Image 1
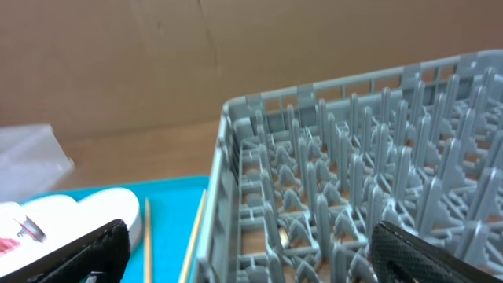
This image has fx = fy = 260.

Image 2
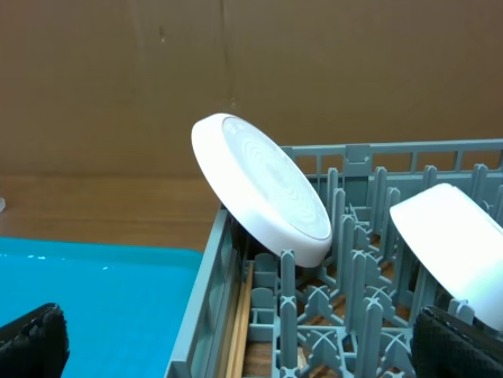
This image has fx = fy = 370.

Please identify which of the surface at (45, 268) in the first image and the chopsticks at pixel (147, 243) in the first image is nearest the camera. the surface at (45, 268) in the first image
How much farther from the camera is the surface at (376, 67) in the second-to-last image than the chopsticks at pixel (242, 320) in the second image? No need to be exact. 261 mm
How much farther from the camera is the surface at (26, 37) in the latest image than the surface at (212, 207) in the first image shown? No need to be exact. 351 mm
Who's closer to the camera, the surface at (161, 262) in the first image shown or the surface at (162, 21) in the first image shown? the surface at (161, 262) in the first image shown
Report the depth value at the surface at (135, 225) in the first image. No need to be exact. approximately 347 mm
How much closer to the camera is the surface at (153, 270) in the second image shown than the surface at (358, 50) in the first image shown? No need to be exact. 131 mm
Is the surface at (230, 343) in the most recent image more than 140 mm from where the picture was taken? yes
